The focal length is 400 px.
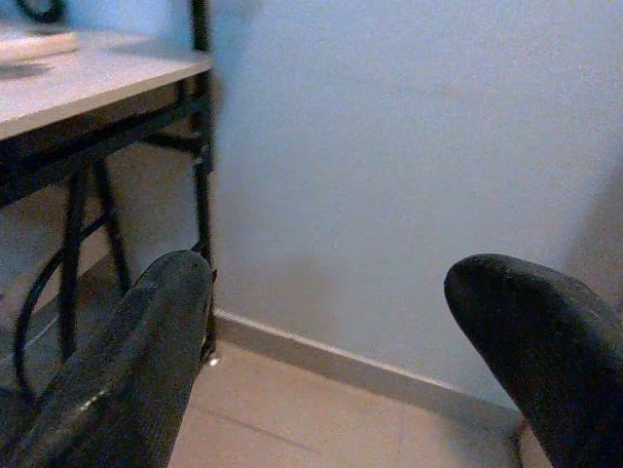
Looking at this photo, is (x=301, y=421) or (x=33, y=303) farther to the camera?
(x=301, y=421)

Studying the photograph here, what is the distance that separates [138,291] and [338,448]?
34.70 inches

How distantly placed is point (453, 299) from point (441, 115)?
1.778 feet

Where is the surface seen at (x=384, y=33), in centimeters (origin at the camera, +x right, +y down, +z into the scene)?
(10.2, -27.7, 55.1)

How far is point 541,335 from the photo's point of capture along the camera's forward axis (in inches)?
2.72

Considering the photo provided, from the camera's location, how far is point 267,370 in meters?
0.95

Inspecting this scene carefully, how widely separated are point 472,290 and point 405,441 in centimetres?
89.7

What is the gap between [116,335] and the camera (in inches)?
2.52

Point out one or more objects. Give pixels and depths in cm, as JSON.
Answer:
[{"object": "blue wall", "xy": [408, 145], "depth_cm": 61.9}, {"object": "black desk leg", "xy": [203, 175], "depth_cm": 69.5}]

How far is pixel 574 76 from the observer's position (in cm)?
51.3

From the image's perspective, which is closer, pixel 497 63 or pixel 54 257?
pixel 497 63

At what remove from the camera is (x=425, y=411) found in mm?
899

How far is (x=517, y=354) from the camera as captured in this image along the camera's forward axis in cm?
7.5

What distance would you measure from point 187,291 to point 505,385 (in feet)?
0.23

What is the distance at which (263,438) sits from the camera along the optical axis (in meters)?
0.83

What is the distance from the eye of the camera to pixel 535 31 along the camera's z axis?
50.2 cm

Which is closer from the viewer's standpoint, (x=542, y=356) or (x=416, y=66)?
(x=542, y=356)

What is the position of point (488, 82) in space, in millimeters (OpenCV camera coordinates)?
(245, -206, 544)
